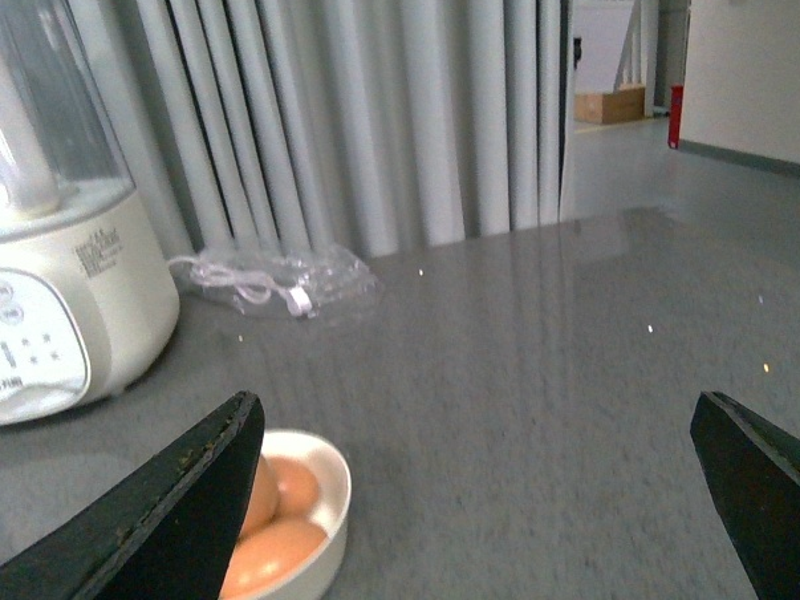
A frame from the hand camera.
**How far does the TCP still need to travel forward to reach the level of the white bowl seen at column 313, row 579? A rough figure will do. Spell it out.**
Three inches.

**sideways and vertical correction to aim the gripper at the white bowl seen at column 313, row 579? A rough figure will do. Spell it out.**
Three inches to the left and eight inches down.

